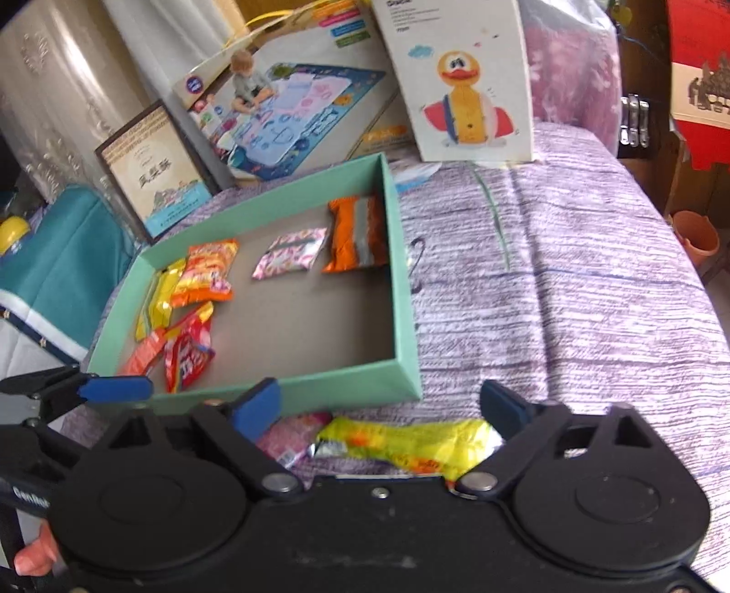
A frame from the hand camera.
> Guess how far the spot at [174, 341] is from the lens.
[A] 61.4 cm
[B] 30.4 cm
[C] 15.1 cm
[B] 30.4 cm
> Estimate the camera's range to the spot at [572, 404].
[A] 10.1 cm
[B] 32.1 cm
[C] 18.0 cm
[C] 18.0 cm
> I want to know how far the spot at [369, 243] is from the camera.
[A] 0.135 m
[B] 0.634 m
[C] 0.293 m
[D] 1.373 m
[C] 0.293 m
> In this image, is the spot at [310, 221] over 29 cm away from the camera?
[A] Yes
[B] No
[A] Yes
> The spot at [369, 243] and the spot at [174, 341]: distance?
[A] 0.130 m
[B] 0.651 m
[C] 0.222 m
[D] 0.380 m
[C] 0.222 m
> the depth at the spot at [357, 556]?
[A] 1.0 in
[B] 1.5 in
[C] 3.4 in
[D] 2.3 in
[B] 1.5 in
